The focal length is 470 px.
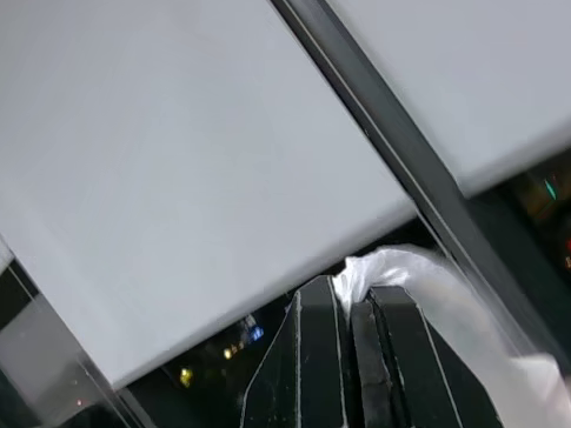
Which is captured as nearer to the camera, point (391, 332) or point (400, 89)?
point (391, 332)

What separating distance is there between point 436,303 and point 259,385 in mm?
60

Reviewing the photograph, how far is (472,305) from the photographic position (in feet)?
0.388

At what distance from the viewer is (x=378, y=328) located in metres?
0.079

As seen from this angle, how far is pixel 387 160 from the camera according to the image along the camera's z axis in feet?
2.339

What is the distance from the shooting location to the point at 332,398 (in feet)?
0.203

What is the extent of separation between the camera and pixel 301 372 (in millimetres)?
66

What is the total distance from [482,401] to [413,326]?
0.016 metres

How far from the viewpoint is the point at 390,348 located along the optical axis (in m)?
0.071

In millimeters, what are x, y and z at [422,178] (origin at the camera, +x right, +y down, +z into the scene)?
(205, -53, 694)

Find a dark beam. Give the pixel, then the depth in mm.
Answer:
(396, 155), 702 mm

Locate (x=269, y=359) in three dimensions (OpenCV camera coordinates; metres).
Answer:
(-0.003, 0.023, 0.073)

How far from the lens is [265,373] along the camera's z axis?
7.0cm

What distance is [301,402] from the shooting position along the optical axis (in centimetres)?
6.1
